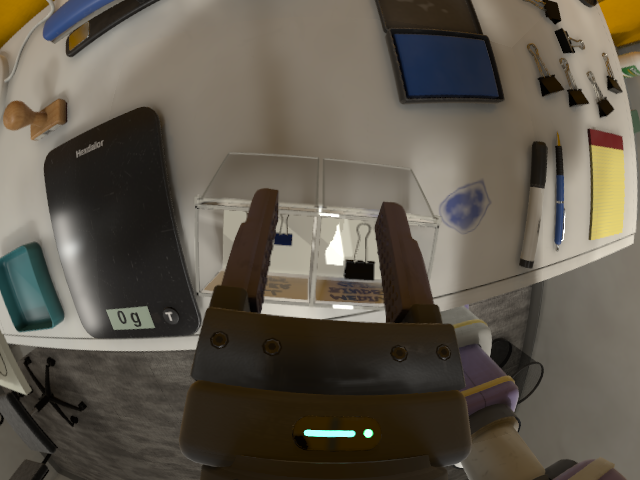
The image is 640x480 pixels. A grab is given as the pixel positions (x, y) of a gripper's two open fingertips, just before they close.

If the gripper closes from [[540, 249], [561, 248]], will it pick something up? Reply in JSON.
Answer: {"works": false, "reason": "off_balance"}

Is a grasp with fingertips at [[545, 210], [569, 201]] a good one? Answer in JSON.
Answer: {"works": true}

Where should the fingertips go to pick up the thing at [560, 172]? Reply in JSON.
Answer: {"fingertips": [[544, 184], [569, 188]]}

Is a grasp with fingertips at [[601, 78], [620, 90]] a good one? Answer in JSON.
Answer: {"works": true}

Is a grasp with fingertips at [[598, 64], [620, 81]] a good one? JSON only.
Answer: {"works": false, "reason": "slips"}

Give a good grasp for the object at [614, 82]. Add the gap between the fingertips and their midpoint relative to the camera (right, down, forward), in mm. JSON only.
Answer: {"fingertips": [[604, 77], [618, 95]], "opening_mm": 47, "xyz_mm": [434, -228, 214]}

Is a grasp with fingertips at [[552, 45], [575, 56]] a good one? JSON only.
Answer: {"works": true}

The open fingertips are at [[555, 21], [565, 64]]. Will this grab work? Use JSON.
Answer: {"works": false, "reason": "blocked"}

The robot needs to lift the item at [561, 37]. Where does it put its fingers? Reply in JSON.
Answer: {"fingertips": [[555, 54], [566, 30]]}

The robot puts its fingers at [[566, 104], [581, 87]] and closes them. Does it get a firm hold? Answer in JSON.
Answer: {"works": true}

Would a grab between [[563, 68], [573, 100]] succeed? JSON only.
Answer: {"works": false, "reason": "finger_hits_object"}

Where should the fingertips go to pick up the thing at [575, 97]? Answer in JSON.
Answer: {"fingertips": [[568, 72], [580, 123]]}

